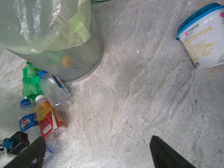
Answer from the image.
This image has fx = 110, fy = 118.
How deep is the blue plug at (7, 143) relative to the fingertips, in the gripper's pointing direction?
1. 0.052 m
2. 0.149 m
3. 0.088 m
3.
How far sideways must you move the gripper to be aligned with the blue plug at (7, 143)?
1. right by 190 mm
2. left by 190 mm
2.
